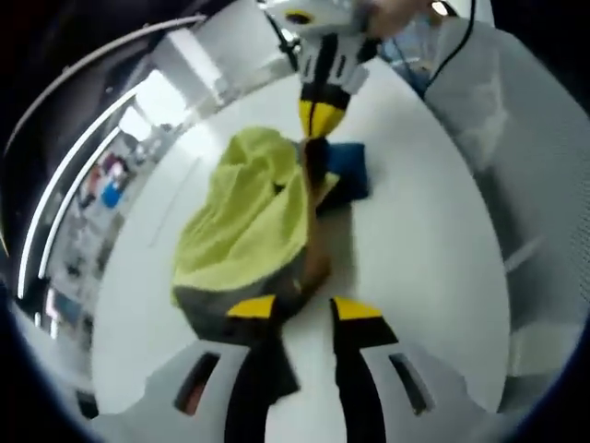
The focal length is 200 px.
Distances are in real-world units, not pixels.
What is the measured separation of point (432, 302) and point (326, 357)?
0.292 ft

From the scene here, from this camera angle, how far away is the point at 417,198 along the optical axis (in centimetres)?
16.1

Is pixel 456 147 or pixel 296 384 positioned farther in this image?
pixel 456 147

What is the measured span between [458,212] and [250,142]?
0.228m

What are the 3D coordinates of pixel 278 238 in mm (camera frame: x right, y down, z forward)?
(-22, 21, 181)

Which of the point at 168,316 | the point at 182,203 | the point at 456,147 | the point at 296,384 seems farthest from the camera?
the point at 182,203

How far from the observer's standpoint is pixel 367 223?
17.2 cm

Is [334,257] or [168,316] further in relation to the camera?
[168,316]

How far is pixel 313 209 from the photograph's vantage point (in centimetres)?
17.9

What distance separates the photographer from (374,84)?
12.72 inches

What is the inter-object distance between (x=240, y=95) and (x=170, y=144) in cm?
195.1

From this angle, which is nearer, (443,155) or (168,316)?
(443,155)

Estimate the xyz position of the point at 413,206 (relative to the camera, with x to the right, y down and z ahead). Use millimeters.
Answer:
(102, -9, 159)

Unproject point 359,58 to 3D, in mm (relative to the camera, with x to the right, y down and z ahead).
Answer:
(52, -142, 129)

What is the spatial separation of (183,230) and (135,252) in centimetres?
33.7

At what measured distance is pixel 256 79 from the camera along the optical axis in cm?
397.9

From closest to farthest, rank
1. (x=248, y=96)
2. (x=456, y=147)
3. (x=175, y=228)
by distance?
1. (x=456, y=147)
2. (x=175, y=228)
3. (x=248, y=96)

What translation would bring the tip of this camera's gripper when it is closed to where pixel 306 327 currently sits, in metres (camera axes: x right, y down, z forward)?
(0.006, 0.039, 0.017)

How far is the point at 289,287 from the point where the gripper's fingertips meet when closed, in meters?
0.017

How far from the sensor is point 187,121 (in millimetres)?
2354

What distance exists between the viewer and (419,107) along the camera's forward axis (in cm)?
23.0

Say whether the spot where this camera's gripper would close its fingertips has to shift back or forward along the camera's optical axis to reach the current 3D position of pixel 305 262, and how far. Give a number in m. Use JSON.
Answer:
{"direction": "forward", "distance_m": 0.028}

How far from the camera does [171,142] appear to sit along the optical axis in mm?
1772

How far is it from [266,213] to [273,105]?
0.406 m

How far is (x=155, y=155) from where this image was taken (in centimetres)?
186.4

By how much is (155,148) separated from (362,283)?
260.8cm

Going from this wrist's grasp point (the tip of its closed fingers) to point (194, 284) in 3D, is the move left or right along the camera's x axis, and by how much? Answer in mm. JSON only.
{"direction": "left", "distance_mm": 97}
